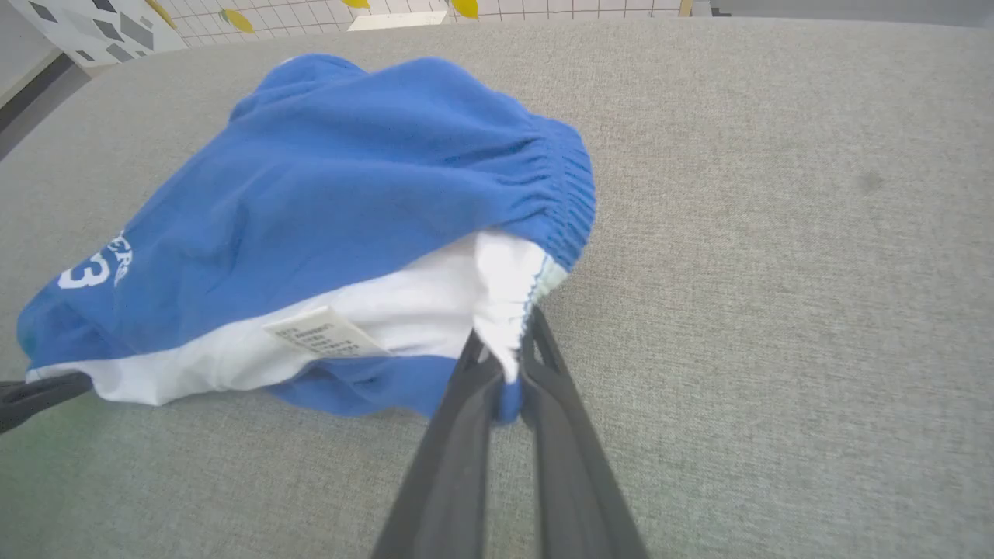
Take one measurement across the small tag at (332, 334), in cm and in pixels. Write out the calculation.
Real size ≈ 3.3 cm
Edge pixels: (289, 318), (387, 355)
Size in pixels = √((387 - 289)² + (355 - 318)²) = 105 px
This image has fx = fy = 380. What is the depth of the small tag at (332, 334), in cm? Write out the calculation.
Distance = focal length · real size / size in pixels = 380 · 3.3 / 105 = 11.9 cm
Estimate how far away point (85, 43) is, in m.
1.096
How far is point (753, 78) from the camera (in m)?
0.234
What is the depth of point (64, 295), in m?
0.178
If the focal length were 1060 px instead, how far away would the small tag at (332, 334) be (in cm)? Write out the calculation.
Distance = focal length · real size / size in pixels = 1060 · 3.3 / 105 = 33.3 cm
